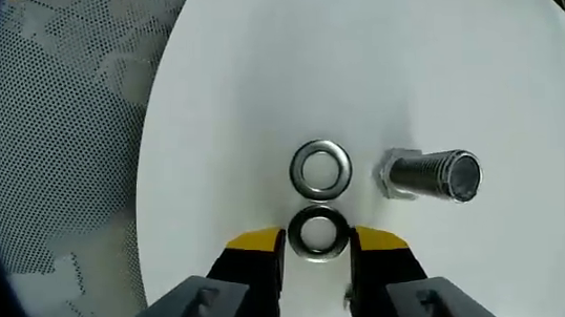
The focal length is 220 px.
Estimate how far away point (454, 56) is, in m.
0.15
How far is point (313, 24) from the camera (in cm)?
15.0
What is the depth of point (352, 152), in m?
0.14
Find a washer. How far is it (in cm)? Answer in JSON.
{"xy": [321, 145], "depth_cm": 13.7}
